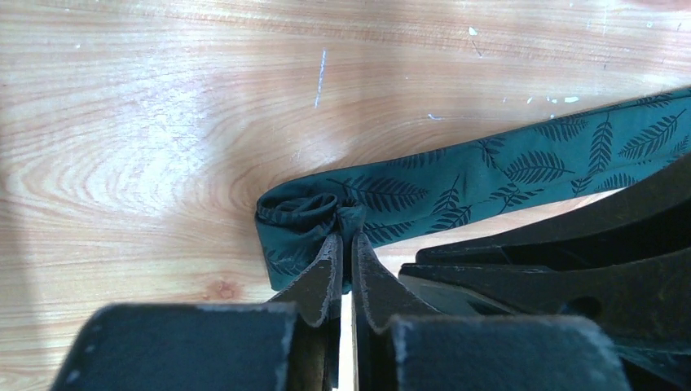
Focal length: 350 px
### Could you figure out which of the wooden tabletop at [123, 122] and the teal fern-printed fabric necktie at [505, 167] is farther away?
the teal fern-printed fabric necktie

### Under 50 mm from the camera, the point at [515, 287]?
no

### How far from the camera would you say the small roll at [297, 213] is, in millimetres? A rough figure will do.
around 141 mm

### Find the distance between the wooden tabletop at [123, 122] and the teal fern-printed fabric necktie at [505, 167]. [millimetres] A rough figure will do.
around 166 mm

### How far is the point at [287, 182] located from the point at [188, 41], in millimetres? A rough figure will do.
around 64 mm

